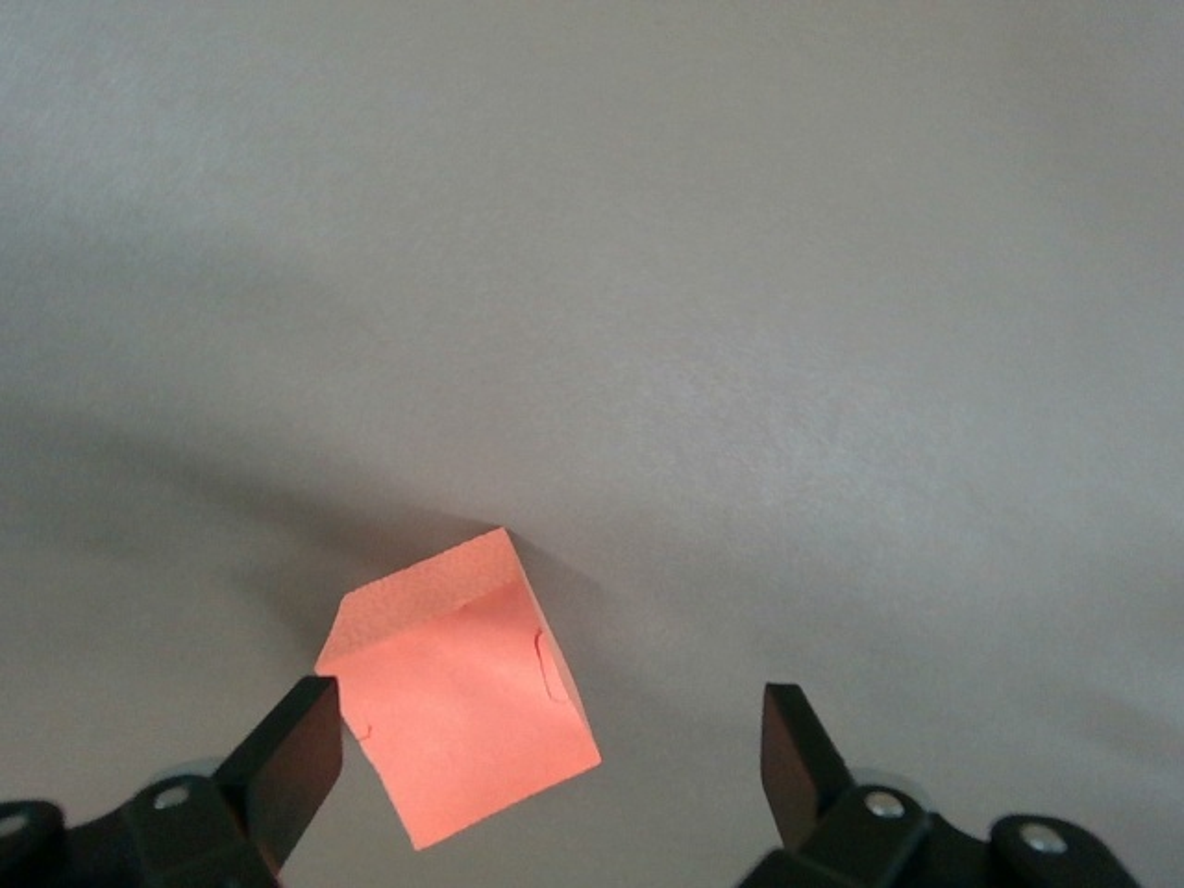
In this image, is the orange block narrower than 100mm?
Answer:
yes
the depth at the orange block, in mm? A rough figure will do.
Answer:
193
